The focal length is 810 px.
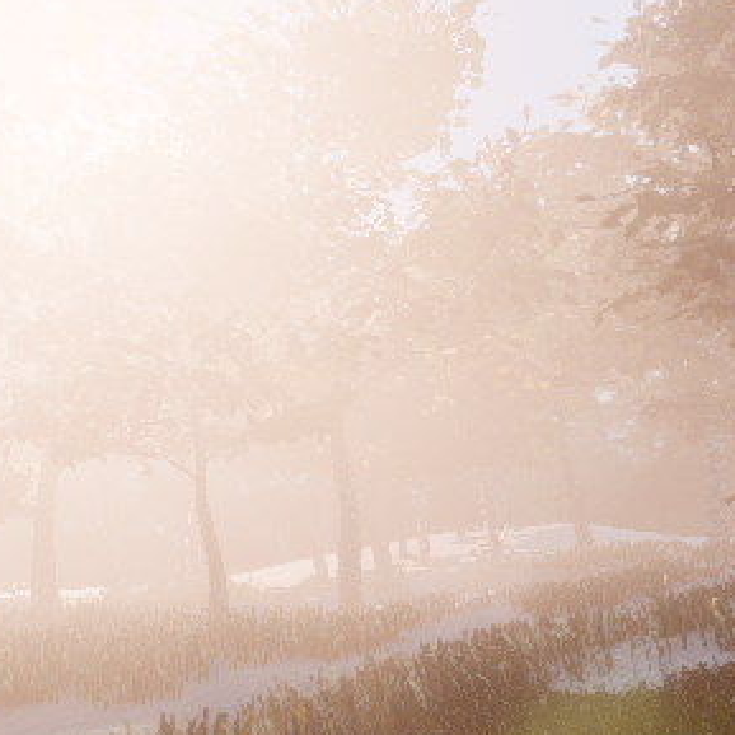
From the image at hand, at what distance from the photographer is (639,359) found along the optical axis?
54.1m

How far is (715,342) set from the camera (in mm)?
53679

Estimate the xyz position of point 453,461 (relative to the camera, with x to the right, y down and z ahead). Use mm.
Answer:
(7066, 7985, 65795)

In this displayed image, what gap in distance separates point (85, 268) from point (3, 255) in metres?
3.40

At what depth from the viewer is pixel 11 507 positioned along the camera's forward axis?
45.4m

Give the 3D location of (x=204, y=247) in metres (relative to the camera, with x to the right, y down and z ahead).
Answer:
(-7.77, -5.46, 39.91)

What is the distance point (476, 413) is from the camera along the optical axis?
219 ft

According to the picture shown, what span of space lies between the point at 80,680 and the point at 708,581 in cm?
2949

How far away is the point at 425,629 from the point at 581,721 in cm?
2351

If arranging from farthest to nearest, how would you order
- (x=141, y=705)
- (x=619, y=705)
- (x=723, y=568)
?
(x=723, y=568) → (x=141, y=705) → (x=619, y=705)

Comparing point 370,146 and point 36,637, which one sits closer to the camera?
point 36,637

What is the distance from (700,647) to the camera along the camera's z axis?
19.0m

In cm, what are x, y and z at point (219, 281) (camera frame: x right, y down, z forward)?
(-734, -405, 4137)

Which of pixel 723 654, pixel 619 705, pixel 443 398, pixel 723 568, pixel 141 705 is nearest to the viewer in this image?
pixel 619 705

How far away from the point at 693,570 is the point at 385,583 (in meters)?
22.8

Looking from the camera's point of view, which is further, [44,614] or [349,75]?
[349,75]

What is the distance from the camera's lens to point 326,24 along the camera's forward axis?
48.8 meters

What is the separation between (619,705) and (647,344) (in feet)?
149

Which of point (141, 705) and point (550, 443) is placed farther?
point (550, 443)

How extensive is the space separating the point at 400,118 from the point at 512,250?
1049cm

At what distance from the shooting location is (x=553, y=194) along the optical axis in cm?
5179

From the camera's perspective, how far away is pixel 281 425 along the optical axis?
140 feet

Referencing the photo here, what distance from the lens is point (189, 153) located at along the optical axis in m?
47.0
